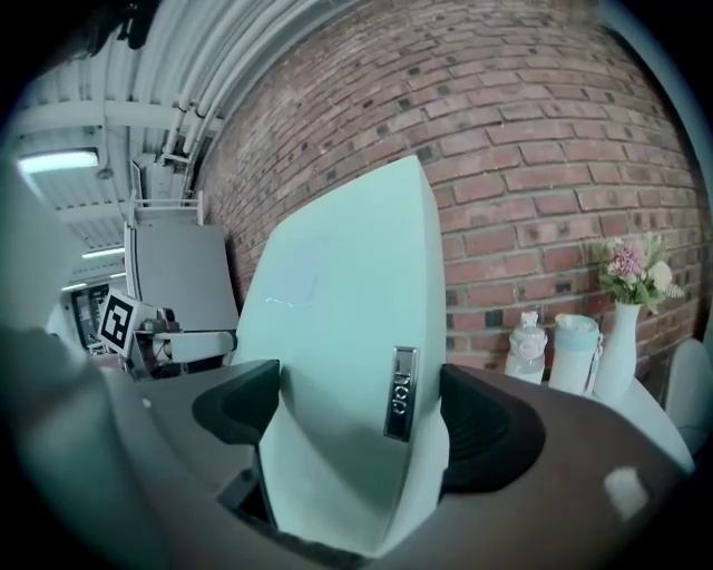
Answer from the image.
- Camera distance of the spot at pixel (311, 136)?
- It's 47.3 centimeters away.
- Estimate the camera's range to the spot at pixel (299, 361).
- 10.8 centimeters.
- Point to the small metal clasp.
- (402, 393)
